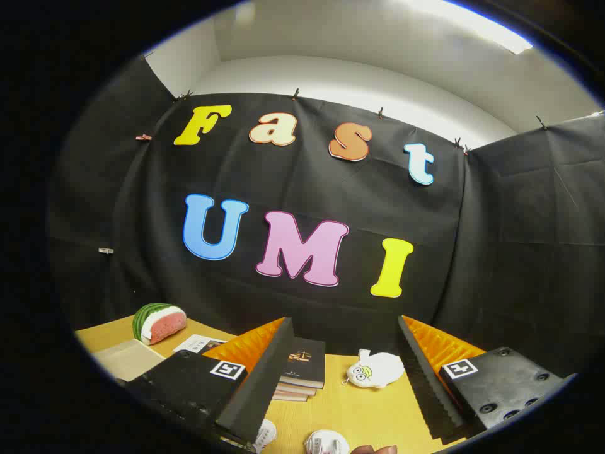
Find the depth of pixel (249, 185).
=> 904 mm.
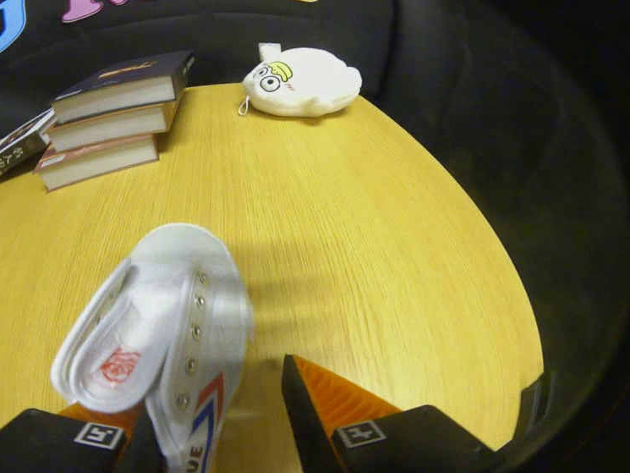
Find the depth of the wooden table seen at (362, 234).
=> 253 mm.
